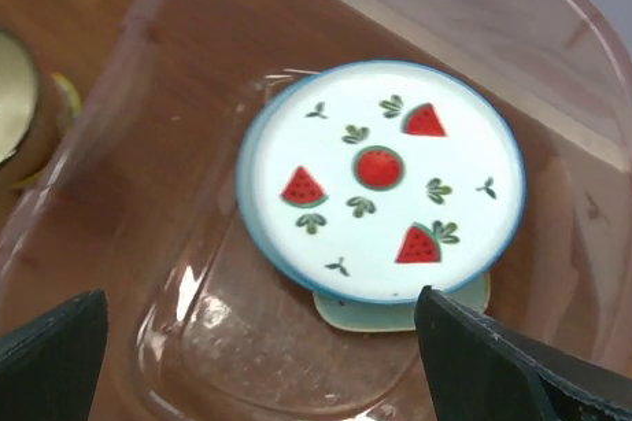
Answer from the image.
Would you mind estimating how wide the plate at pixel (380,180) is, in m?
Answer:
It's about 0.218 m across.
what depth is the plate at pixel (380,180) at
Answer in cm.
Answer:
42.3 cm.
